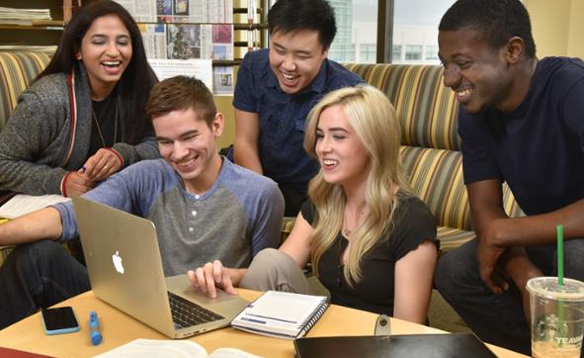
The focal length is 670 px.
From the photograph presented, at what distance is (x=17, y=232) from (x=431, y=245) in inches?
39.5

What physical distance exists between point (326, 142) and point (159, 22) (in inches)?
72.8

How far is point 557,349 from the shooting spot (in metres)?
1.02

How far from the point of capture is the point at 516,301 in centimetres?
172

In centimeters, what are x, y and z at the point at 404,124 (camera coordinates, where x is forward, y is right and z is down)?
(277, 47, -23)

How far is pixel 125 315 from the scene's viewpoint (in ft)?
4.48

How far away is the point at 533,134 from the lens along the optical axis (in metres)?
1.65

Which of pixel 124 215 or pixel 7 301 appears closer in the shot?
pixel 124 215

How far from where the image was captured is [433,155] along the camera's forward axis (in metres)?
2.69

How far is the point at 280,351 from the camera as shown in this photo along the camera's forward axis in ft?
3.90

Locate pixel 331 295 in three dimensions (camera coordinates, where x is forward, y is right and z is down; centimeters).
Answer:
(179, 11, 31)

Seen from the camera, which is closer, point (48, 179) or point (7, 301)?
point (7, 301)

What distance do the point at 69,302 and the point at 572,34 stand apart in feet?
10.2

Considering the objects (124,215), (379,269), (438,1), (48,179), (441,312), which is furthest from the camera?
(438,1)

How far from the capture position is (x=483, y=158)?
177 centimetres

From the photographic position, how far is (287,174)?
98.8 inches

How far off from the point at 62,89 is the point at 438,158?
1.43 meters

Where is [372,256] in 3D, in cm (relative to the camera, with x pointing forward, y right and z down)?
(168, 20, 20)

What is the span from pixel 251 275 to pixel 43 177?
977mm

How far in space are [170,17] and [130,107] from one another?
1030mm

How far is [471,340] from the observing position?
1.14 metres

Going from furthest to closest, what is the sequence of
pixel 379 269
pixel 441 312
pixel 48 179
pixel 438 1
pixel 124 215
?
pixel 438 1 → pixel 441 312 → pixel 48 179 → pixel 379 269 → pixel 124 215
